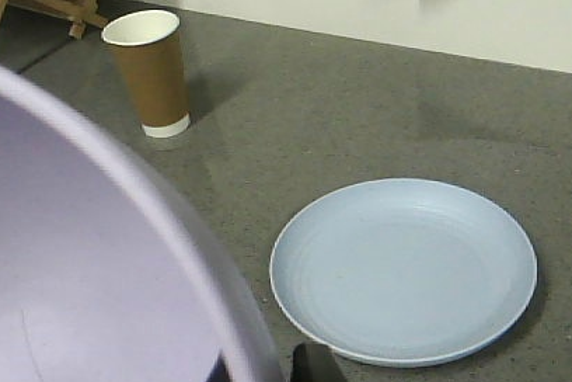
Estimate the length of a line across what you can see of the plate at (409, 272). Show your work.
Real size ≈ 22.0 cm
Edges: (271, 272), (536, 272)
Size in the image = 536 - 271 = 265 px
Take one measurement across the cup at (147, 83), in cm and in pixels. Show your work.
Real size ≈ 14.7 cm
Edges: (139, 12), (153, 136)
Size in the image = sqrt((153 - 139)^2 + (136 - 12)^2) = 125 px
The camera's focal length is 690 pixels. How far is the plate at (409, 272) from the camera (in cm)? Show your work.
Depth = focal length * real size / size in the image = 690 * 22.0 / 265 = 57.3 cm
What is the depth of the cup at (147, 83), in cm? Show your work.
Depth = focal length * real size / size in the image = 690 * 14.7 / 125 = 81.1 cm
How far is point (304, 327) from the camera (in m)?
0.552
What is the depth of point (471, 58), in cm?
90.7
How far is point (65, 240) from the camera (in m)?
0.146
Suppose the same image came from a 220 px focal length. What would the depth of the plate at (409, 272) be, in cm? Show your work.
Depth = focal length * real size / size in the image = 220 * 22.0 / 265 = 18.3 cm
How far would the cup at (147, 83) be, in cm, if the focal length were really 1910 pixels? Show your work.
Depth = focal length * real size / size in the image = 1910 * 14.7 / 125 = 224.6 cm
